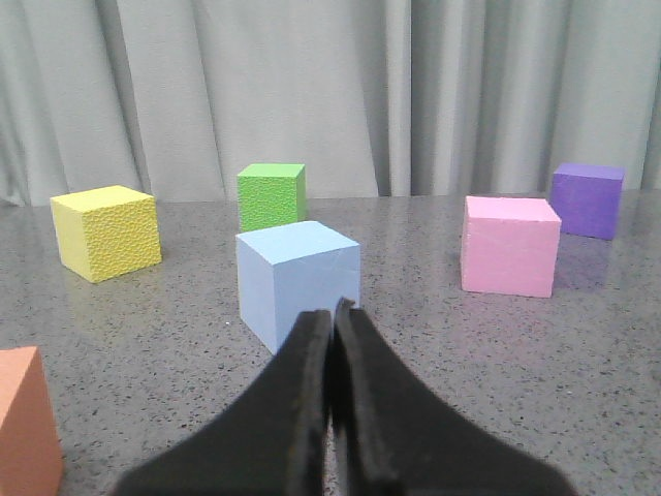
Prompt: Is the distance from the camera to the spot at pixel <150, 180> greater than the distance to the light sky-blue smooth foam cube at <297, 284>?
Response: Yes

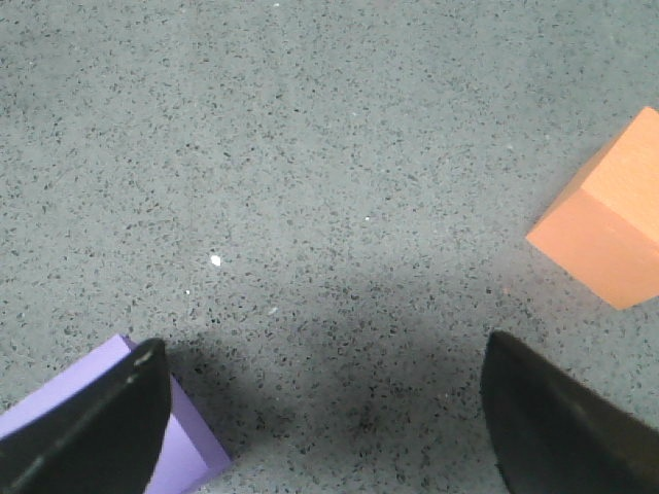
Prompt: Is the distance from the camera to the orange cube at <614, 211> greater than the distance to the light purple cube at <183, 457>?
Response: Yes

